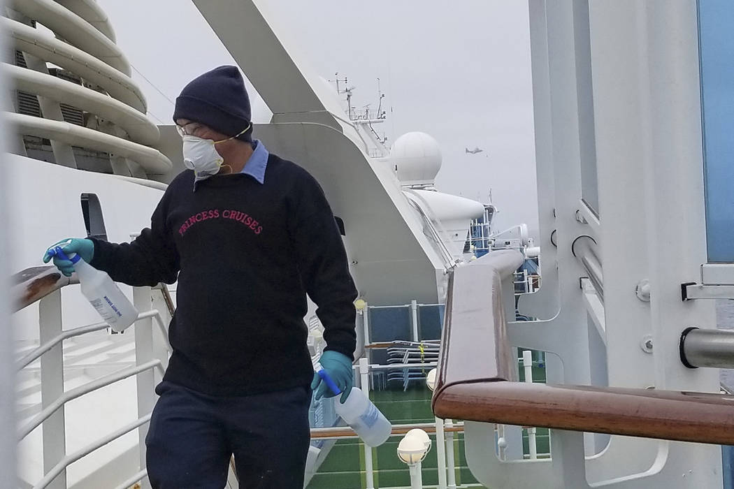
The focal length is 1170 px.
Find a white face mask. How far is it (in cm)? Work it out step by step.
Pixel: (203, 156)
Edges: (186, 165), (249, 128)
Apparent span = sqrt((249 - 186)**2 + (165 - 128)**2) = 73 px
True span ~ 17.2 cm
Distance from the camera = focal length * true span / apparent span = 1170 * 17.2 / 73 = 275.7 cm
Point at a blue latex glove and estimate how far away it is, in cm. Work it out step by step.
Pixel: (336, 374)
Edges: (329, 397), (339, 353)
Apparent span = sqrt((339 - 329)**2 + (397 - 353)**2) = 45 px
True span ~ 10.6 cm
Distance from the camera = focal length * true span / apparent span = 1170 * 10.6 / 45 = 275.6 cm
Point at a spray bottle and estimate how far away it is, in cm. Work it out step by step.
Pixel: (101, 293)
Edges: (60, 246), (130, 324)
Apparent span = sqrt((130 - 60)**2 + (324 - 246)**2) = 105 px
True span ~ 26.1 cm
Distance from the camera = focal length * true span / apparent span = 1170 * 26.1 / 105 = 290.8 cm
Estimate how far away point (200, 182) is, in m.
2.783
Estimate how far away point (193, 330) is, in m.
2.693
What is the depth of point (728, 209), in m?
2.205
